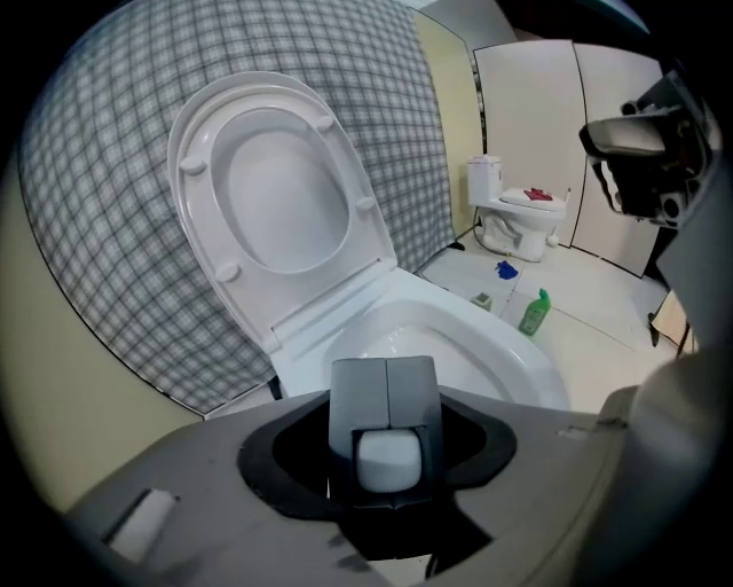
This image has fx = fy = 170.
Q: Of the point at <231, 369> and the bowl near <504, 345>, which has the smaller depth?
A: The bowl near <504, 345>
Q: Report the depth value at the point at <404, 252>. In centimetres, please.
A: 91.0 cm
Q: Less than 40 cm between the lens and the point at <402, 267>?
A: No
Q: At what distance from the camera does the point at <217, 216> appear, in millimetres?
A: 201 mm
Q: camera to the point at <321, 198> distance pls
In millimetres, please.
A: 340 mm
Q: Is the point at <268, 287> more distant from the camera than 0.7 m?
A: No
